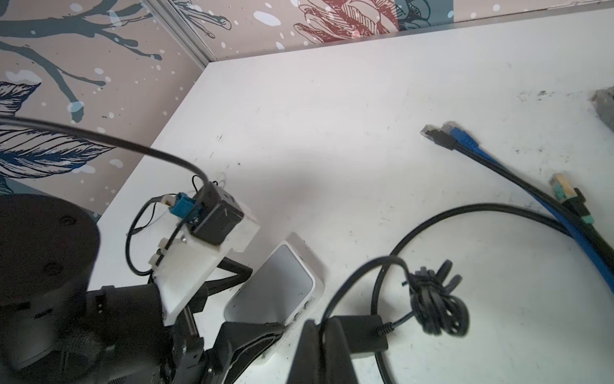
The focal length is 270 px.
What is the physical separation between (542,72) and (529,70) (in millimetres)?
12

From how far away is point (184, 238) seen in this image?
0.710 feet

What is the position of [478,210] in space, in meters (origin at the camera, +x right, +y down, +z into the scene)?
(0.162, 0.016, 0.245)

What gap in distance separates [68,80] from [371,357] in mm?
732

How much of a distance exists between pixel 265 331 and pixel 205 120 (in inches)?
18.30

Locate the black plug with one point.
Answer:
[363,335]

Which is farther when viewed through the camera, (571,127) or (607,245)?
(571,127)

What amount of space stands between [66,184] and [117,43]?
313 mm

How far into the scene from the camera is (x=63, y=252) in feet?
0.459

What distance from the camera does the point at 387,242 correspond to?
0.907 feet

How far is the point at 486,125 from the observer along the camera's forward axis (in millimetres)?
279

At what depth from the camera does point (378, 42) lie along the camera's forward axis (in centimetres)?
42.8

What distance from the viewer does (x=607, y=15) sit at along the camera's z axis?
0.266 meters

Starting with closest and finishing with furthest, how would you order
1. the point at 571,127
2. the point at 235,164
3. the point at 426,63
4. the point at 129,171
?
the point at 571,127
the point at 426,63
the point at 235,164
the point at 129,171

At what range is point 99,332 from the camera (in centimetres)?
18.6

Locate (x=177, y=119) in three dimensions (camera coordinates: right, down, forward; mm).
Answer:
(-307, -162, 651)

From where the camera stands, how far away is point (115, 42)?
61.8 centimetres

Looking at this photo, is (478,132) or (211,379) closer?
(211,379)
